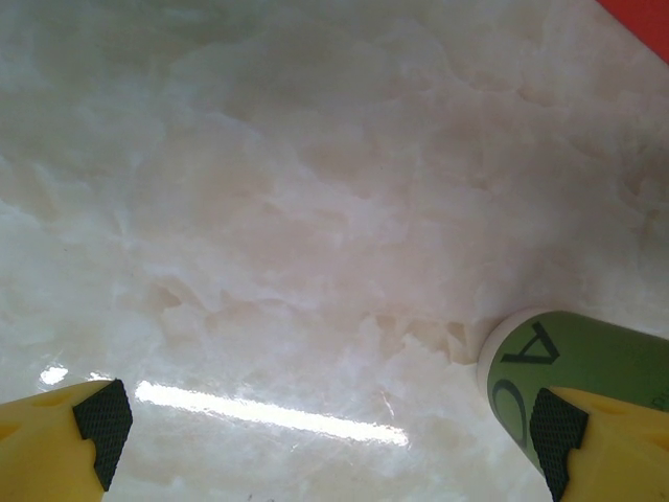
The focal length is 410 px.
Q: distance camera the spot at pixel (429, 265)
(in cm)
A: 18.9
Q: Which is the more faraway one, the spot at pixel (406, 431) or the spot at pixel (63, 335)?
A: spot at pixel (406, 431)
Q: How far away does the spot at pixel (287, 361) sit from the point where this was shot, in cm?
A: 18.3
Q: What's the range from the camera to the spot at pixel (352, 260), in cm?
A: 18.1
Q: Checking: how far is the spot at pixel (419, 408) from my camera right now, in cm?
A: 20.2
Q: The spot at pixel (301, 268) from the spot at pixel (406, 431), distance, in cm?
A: 9.9
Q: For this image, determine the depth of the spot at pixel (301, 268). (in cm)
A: 17.6
